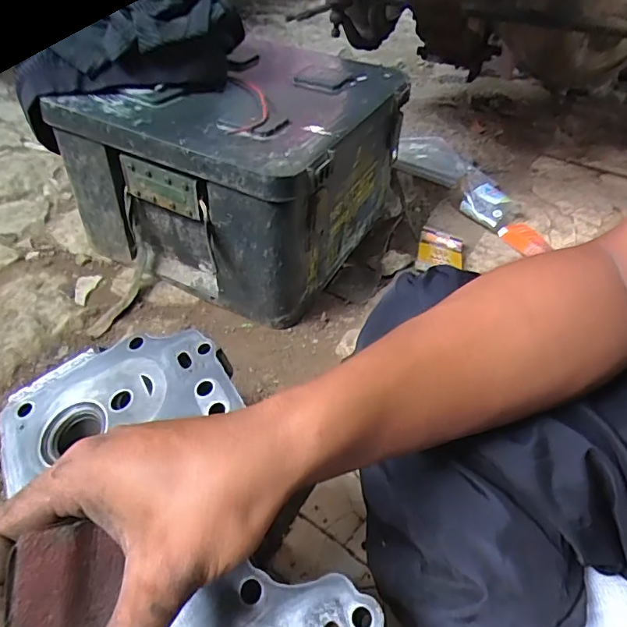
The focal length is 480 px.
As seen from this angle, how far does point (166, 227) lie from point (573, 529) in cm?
54.2

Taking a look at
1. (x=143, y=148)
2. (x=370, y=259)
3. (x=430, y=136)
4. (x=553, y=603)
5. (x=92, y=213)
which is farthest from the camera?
(x=430, y=136)

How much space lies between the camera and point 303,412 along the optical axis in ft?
0.708

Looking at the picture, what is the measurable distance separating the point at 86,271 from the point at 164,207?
18.8 centimetres

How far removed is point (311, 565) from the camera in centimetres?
42.0

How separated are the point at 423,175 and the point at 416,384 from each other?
0.786 m

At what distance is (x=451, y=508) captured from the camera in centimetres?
29.1

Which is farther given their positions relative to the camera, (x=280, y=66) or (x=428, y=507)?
(x=280, y=66)

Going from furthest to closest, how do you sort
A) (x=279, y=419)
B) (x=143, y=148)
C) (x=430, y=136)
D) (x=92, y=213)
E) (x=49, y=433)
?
(x=430, y=136) → (x=92, y=213) → (x=143, y=148) → (x=49, y=433) → (x=279, y=419)

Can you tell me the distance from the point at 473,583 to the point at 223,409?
0.191 m

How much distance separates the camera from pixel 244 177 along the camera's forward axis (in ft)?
1.568

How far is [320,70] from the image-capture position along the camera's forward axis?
2.155ft

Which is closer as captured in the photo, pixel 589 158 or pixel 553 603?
pixel 553 603

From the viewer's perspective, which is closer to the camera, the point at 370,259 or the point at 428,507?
the point at 428,507

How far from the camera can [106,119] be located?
517 millimetres

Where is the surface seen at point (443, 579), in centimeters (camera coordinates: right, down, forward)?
(8.1, 16.5, 29.5)

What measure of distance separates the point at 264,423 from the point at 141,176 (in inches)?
17.18

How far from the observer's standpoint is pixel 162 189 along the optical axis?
554mm

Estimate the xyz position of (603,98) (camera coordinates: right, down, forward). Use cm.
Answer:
(83.1, -61.5, 136.2)

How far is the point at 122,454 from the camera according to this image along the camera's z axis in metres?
0.202

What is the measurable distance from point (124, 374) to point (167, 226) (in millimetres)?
300

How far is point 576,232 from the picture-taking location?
2.813 feet

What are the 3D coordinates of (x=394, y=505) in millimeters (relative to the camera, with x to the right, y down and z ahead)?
(55, 130, 322)
